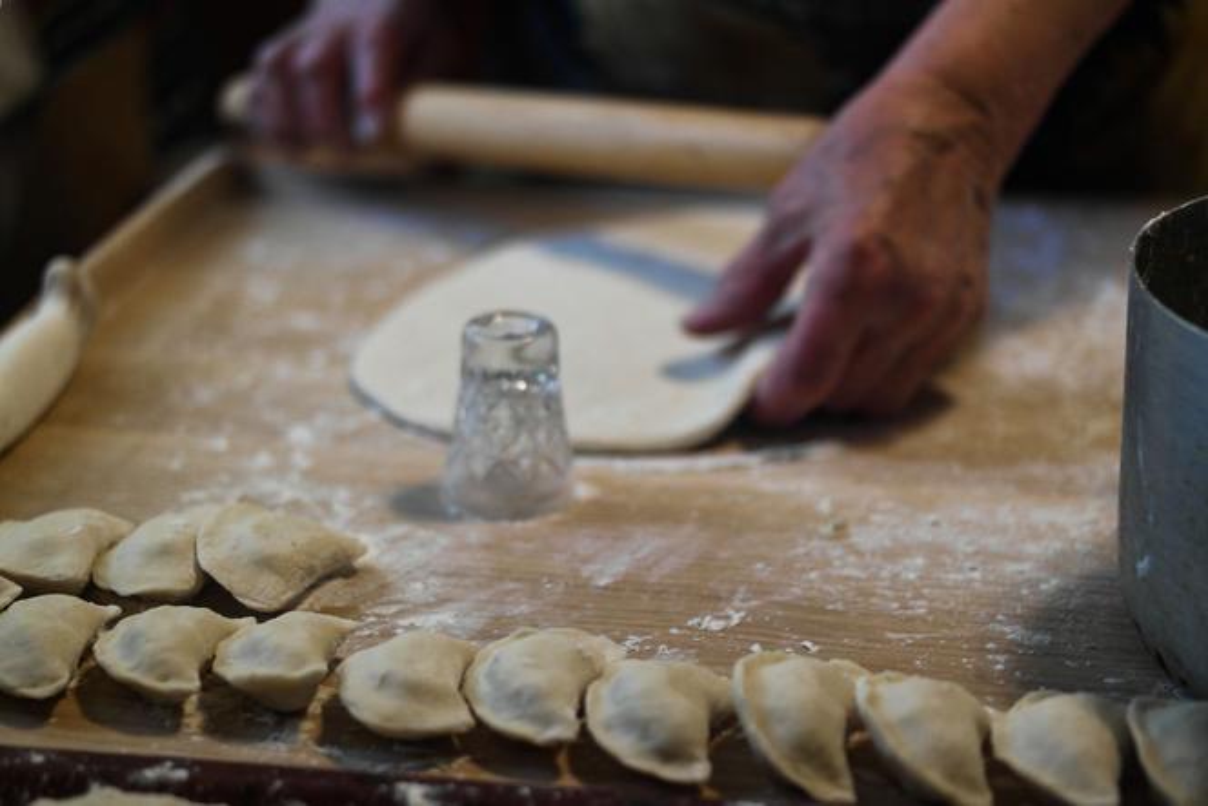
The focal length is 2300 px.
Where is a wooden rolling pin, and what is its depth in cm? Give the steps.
Location: (575, 139)
Edge pixels: (226, 117), (805, 150)
Size in pixels = √((805 - 226)² + (150 - 117)²) = 580 px
True size ≈ 33.6 cm
Distance from the camera = focal length · true size / size in pixels = 2300 · 33.6 / 580 = 133.2 cm
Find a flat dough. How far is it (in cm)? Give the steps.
Location: (593, 332)
Edge pixels: (357, 353), (772, 339)
Size in pixels = √((772 - 357)² + (353 - 339)²) = 415 px
True size ≈ 22.0 cm
Distance from the camera = focal length · true size / size in pixels = 2300 · 22.0 / 415 = 121.9 cm
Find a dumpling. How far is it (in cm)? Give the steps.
Location: (271, 555)
Edge pixels: (197, 550), (362, 554)
Size in pixels = √((362 - 197)² + (554 - 550)²) = 165 px
True size ≈ 6.9 cm
Distance from the camera = focal length · true size / size in pixels = 2300 · 6.9 / 165 = 96.2 cm
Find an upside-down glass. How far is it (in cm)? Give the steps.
Location: (508, 423)
Edge pixels: (504, 519), (513, 312)
Size in pixels = √((513 - 504)² + (519 - 312)²) = 207 px
True size ≈ 9.3 cm
Distance from the camera = focal length · true size / size in pixels = 2300 · 9.3 / 207 = 103.3 cm
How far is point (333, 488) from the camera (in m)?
1.060
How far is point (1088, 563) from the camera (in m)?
0.991
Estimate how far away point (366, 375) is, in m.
1.171
